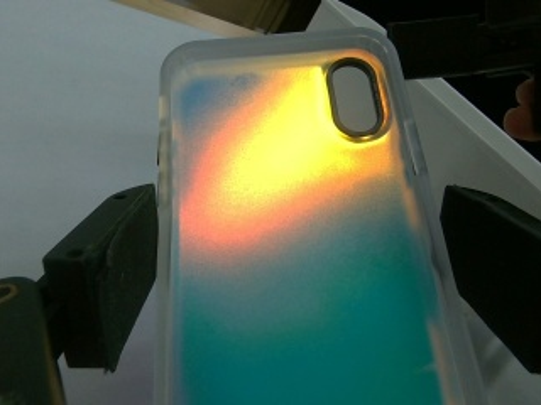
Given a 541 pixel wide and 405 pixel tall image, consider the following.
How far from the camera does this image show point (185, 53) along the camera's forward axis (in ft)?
0.319

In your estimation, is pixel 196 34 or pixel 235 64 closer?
pixel 235 64

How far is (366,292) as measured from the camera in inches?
3.12

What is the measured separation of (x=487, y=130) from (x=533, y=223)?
0.262 m

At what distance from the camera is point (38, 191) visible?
0.153 m

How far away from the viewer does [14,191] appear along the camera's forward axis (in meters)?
0.147

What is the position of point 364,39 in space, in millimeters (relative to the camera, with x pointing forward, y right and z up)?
(99, 25, 44)

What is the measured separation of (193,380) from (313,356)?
24 millimetres

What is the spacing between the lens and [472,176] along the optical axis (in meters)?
0.238

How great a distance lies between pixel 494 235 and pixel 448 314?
0.068 feet

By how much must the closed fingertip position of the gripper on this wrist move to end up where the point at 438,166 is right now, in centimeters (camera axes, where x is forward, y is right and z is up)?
(14.1, 10.8, 2.7)

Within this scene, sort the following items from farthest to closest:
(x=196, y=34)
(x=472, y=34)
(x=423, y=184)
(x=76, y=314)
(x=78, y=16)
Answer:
(x=196, y=34), (x=78, y=16), (x=472, y=34), (x=423, y=184), (x=76, y=314)

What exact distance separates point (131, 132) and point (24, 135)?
0.055 m

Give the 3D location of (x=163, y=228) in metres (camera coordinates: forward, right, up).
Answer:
(0.085, -0.025, -0.006)

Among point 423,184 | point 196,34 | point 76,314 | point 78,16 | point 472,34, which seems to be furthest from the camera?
point 196,34

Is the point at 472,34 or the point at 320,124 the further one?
the point at 472,34

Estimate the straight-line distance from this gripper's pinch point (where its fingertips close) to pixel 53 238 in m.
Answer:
0.099

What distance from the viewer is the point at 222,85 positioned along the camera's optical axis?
0.097 m

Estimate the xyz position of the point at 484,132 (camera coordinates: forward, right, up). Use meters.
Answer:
(0.302, 0.174, 0.057)

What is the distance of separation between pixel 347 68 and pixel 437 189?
0.607 ft

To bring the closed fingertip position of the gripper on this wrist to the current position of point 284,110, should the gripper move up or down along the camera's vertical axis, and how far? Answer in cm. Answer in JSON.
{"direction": "up", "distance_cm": 2.6}

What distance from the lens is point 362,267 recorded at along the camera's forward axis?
3.19 inches

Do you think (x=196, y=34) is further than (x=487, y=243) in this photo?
Yes

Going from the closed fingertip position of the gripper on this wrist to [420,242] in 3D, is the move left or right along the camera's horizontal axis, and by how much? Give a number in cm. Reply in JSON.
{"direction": "right", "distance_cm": 2.7}

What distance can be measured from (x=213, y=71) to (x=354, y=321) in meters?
0.071

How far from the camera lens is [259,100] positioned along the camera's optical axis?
0.312 feet

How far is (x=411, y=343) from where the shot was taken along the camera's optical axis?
0.250ft
